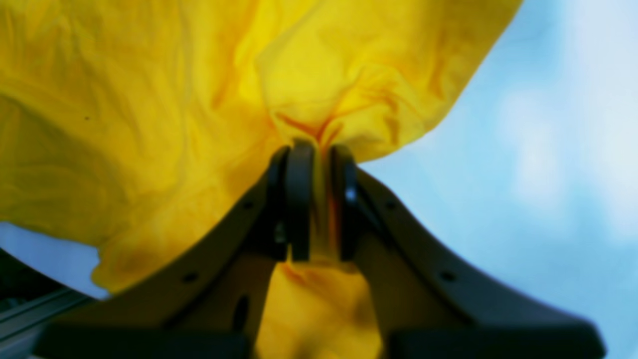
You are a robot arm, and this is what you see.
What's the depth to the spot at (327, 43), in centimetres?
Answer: 12.1
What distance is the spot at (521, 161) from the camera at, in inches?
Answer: 4.8
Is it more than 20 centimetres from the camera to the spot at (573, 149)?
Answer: No
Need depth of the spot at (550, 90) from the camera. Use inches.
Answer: 4.6
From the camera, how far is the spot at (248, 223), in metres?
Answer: 0.077
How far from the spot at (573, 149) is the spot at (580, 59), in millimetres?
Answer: 37
